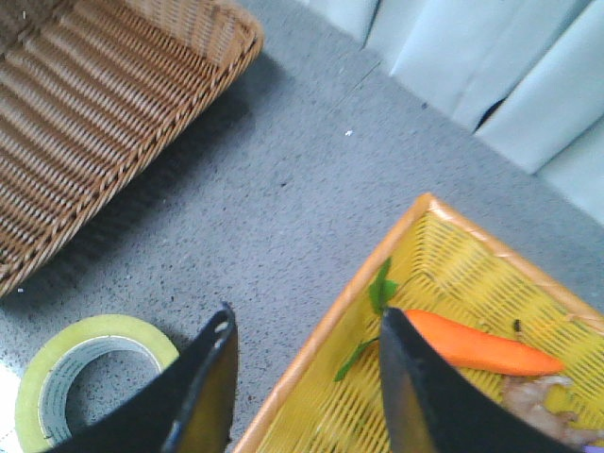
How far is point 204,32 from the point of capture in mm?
473

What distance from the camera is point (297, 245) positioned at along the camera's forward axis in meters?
0.428

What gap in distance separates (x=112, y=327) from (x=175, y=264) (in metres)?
0.085

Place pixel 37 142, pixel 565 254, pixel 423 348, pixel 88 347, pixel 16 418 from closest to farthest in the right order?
1. pixel 423 348
2. pixel 16 418
3. pixel 88 347
4. pixel 37 142
5. pixel 565 254

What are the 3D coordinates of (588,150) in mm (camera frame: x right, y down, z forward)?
(278, -65, 458)

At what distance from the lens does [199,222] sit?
0.422 metres

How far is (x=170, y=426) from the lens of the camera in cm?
6.8

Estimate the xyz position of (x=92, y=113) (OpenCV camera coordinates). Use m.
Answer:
(-0.200, -0.096, 0.437)

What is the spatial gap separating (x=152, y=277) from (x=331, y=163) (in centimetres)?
20.5

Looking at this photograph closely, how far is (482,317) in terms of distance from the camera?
409mm

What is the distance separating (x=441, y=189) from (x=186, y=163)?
257mm

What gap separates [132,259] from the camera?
1.310ft

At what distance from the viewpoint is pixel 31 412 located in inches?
11.98

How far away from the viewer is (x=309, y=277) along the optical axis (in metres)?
0.416

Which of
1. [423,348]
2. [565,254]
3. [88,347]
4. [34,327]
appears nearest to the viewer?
[423,348]

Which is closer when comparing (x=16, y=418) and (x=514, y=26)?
(x=16, y=418)

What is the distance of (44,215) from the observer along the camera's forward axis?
0.388 metres

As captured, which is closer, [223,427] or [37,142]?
[223,427]

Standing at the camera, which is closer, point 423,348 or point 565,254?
point 423,348

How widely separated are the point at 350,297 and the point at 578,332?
18.8cm

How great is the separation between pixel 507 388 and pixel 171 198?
1.080 feet

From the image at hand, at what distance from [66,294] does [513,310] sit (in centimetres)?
37.1

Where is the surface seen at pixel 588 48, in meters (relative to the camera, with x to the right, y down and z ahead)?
(0.219, -0.130, 0.361)
